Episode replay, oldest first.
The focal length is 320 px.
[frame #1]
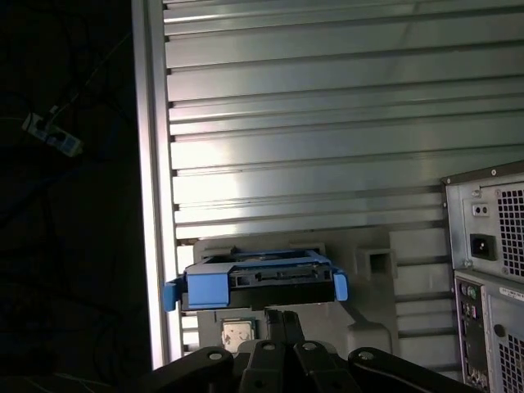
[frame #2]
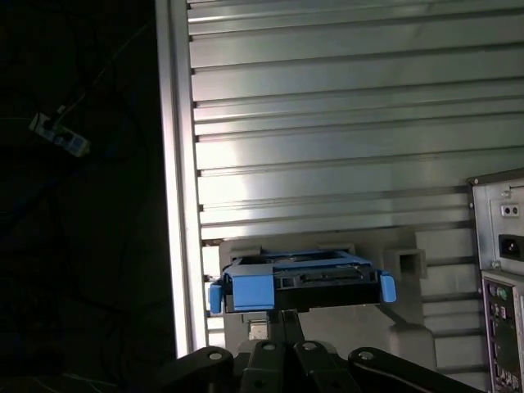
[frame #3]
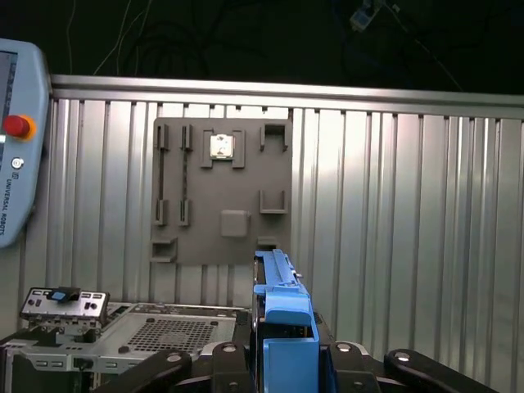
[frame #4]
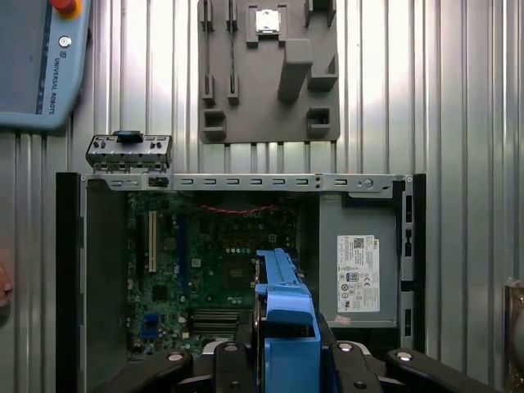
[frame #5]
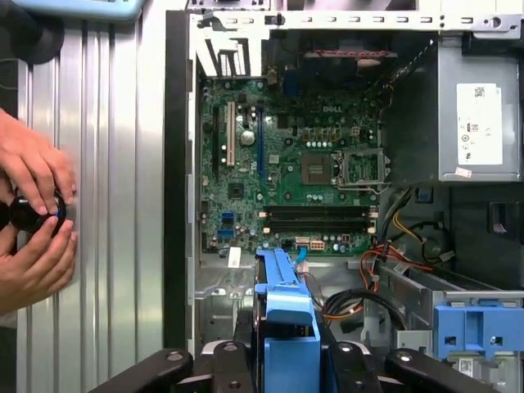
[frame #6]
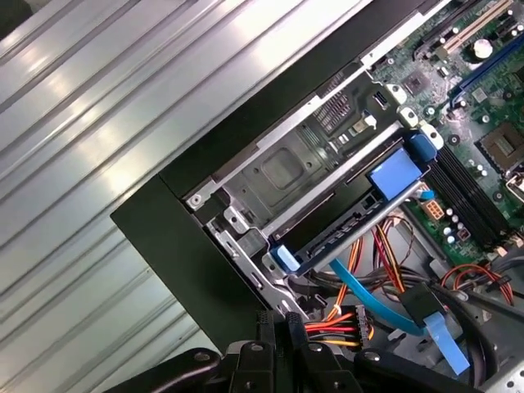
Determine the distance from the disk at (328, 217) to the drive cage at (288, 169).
approx. 157 mm
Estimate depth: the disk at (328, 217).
approx. 197 mm
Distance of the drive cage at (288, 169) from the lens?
approx. 347 mm
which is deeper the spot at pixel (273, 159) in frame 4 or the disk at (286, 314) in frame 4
the spot at pixel (273, 159) in frame 4
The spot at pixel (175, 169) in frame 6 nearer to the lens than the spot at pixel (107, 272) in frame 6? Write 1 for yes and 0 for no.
1
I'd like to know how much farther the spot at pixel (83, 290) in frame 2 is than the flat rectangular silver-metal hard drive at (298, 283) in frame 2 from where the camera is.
approx. 988 mm
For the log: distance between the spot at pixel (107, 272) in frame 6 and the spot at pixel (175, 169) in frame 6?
approx. 231 mm
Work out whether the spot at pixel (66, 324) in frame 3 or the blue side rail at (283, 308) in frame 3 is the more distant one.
the spot at pixel (66, 324) in frame 3
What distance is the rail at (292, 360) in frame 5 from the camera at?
approx. 119 mm
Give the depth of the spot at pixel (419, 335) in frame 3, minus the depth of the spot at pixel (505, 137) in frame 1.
127 mm
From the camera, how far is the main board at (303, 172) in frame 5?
approx. 446 mm
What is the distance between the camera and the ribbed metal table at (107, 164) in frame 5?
approx. 467 mm
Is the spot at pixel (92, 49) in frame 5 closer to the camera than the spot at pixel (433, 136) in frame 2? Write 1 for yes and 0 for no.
0
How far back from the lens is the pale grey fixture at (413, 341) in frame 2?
approx. 214 mm
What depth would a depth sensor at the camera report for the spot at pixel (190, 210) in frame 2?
approx. 369 mm
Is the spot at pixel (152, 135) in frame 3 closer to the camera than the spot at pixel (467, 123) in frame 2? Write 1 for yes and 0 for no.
0
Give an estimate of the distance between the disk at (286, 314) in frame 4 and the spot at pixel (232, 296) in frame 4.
approx. 361 mm
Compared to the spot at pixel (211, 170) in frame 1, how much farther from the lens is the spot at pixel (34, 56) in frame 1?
approx. 864 mm
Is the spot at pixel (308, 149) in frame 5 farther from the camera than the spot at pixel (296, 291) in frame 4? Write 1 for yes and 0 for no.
1
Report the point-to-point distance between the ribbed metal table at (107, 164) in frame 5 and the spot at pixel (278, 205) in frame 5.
approx. 255 mm
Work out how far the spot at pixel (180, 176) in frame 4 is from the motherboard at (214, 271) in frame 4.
approx. 200 mm
